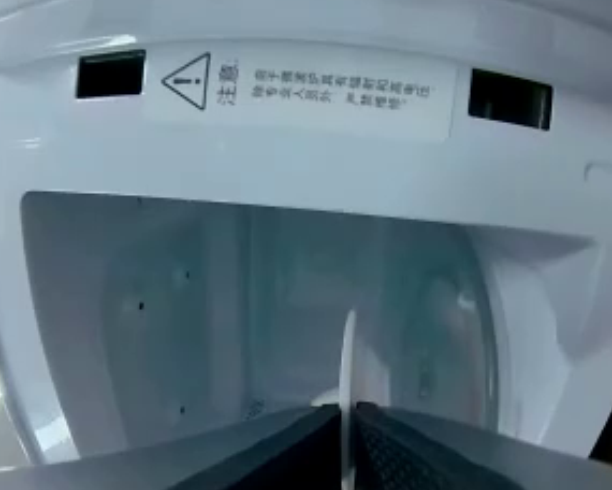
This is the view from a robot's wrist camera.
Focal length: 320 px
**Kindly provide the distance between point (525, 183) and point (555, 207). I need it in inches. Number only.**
0.4

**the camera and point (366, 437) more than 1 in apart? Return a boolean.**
True

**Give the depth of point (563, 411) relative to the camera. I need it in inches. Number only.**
2.9

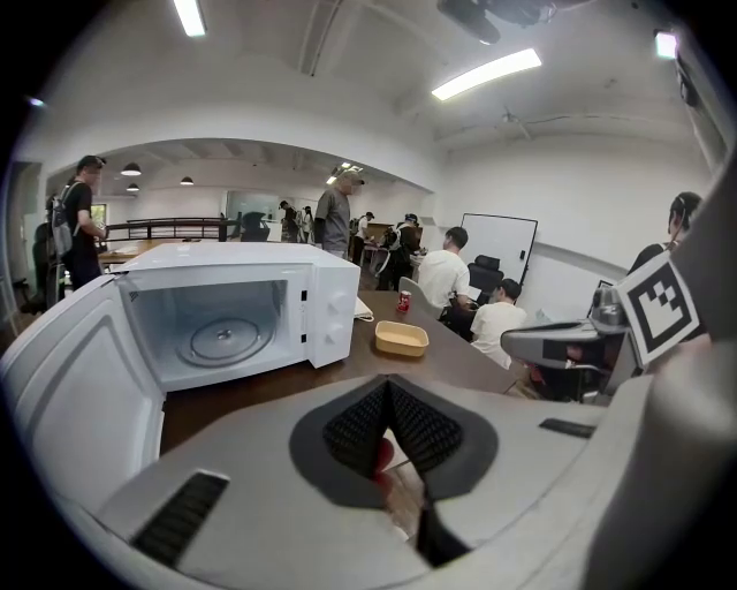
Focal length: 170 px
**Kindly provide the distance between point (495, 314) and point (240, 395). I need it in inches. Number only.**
55.8

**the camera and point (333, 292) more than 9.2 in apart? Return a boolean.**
True

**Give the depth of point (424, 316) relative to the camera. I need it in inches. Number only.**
30.3

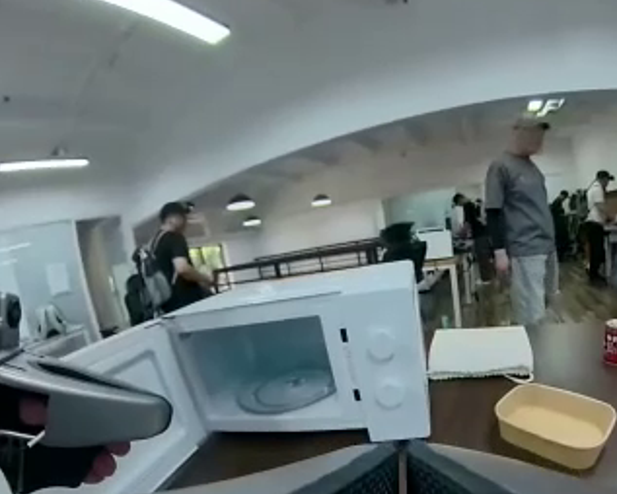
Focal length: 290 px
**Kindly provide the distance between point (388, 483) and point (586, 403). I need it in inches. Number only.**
15.8

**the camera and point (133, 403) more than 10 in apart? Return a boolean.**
False

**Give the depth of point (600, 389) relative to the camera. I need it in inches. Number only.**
11.2

